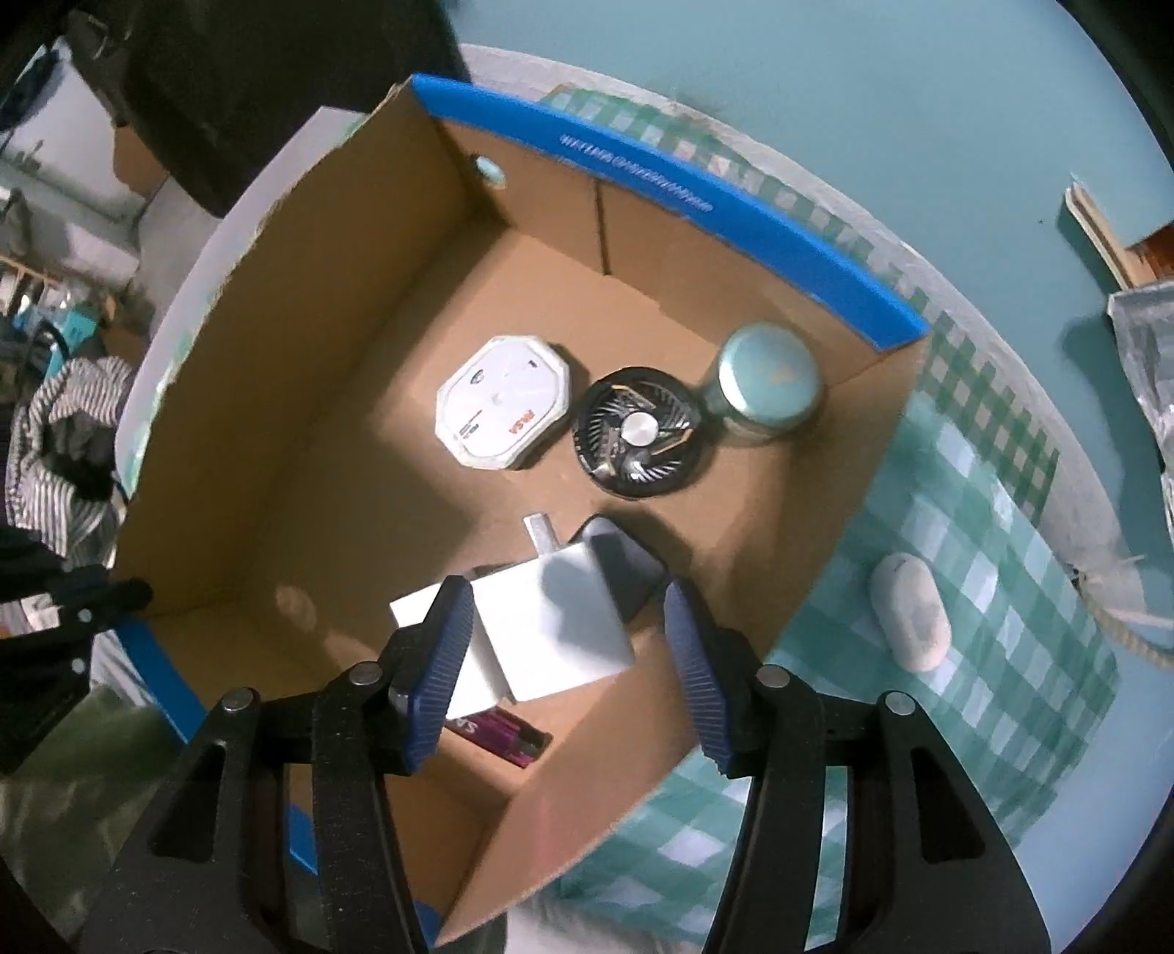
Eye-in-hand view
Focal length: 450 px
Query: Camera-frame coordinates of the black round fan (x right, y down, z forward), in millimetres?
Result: (30, -17, 193)
